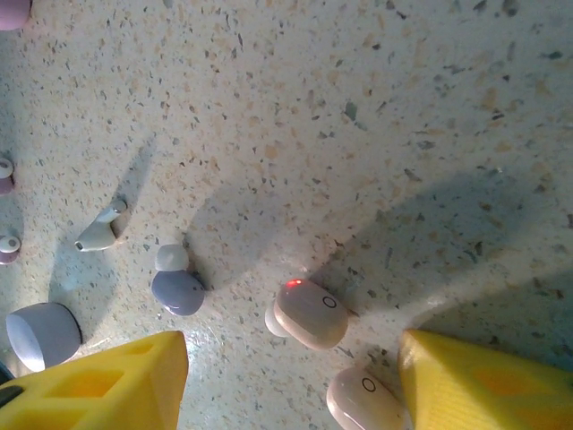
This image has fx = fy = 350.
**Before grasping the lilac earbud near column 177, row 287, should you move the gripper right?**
No.

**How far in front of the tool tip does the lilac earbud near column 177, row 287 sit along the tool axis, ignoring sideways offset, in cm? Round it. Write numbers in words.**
Three centimetres.

